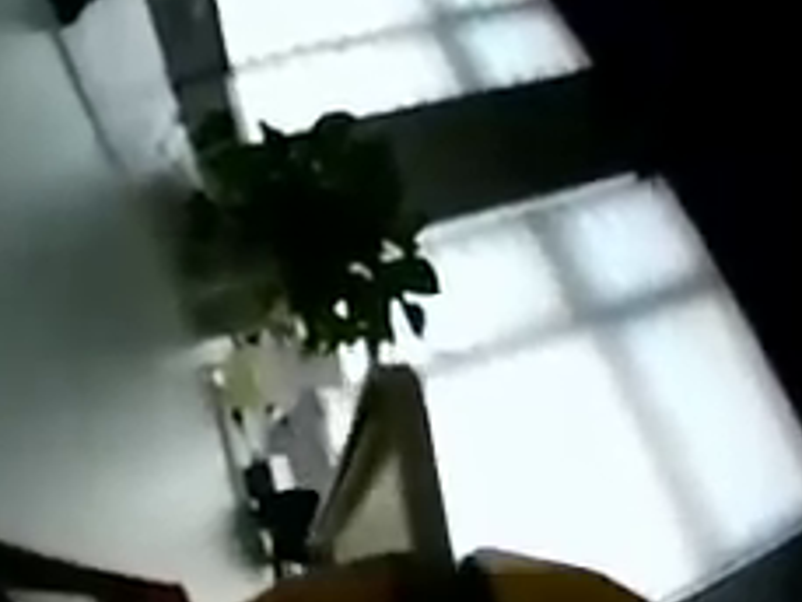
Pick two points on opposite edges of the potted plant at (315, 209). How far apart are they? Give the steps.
Actual span ≈ 35.6 cm
Edge pixels: (315, 124), (315, 351)
Span in pixels = 351 - 124 = 227 px
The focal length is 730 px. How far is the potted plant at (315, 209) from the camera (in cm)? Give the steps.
Depth = focal length * actual span / span in pixels = 730 * 35.6 / 227 = 114.5 cm
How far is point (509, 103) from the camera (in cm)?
341.0
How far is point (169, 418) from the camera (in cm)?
52.7
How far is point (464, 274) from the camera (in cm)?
295.8
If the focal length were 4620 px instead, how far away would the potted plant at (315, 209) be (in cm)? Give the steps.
Depth = focal length * actual span / span in pixels = 4620 * 35.6 / 227 = 724.5 cm
